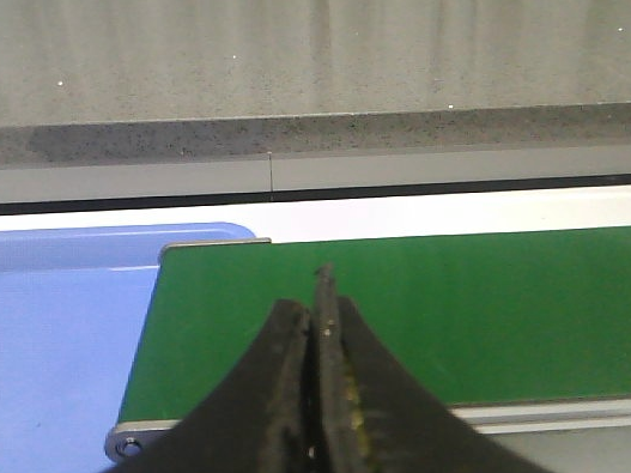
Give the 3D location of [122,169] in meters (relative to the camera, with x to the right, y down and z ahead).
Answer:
(-0.181, -0.063, 0.553)

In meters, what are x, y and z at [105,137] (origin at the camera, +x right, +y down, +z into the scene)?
(-0.190, -0.090, 0.532)

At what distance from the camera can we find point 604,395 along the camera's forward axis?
1.000 feet

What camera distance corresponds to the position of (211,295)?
0.37 m

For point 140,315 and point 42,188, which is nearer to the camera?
point 140,315

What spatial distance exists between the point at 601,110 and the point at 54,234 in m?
0.50

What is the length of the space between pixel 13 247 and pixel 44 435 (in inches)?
7.10

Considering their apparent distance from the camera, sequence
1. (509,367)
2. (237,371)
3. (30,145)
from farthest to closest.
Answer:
(30,145), (509,367), (237,371)

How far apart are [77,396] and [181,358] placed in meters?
0.10

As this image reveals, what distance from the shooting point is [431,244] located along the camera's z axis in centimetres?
41.3

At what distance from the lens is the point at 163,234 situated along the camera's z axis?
0.49 metres

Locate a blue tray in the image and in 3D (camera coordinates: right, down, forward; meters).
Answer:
(23, 335), at (-0.209, 0.071, 0.428)

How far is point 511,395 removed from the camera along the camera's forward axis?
30.6 cm

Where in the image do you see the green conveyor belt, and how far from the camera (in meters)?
(430, 313), 0.355 meters

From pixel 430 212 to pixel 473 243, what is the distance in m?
0.17

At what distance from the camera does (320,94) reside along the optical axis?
0.58 meters

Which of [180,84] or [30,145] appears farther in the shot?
[180,84]

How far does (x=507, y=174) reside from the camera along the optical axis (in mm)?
591

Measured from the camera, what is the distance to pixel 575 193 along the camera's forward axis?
2.016 feet
